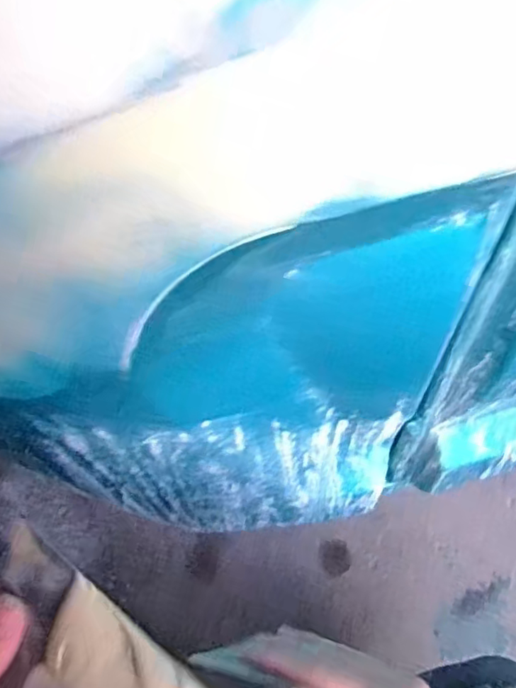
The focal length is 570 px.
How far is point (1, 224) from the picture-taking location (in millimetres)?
223

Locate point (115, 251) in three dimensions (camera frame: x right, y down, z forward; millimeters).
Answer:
(-59, -37, 243)

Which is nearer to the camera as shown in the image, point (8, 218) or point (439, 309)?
point (8, 218)

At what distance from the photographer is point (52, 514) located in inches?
38.80

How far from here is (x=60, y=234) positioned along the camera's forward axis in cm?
23.3

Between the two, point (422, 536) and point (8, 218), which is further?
point (422, 536)

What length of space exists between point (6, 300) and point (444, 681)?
0.569m

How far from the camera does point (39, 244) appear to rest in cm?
23.5

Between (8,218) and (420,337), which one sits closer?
(8,218)

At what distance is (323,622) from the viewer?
858 mm

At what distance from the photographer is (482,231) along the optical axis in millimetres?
329

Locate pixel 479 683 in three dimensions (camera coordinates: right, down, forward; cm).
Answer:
(23.3, 35.5, 55.4)

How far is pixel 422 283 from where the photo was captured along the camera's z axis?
350mm

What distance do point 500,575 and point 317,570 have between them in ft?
0.978

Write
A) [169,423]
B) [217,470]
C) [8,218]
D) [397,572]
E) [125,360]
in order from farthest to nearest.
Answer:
[397,572], [217,470], [169,423], [125,360], [8,218]

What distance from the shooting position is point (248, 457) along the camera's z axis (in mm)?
435

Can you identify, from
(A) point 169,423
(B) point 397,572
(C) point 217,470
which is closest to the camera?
(A) point 169,423

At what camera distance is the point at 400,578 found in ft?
2.936

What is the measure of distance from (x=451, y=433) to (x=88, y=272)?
1.377ft

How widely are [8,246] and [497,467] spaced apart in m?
0.546

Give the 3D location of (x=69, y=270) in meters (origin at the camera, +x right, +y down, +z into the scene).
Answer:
(-0.080, -0.031, 0.249)

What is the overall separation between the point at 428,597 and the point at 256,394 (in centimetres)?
67.6

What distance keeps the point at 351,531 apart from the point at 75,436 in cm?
69.7
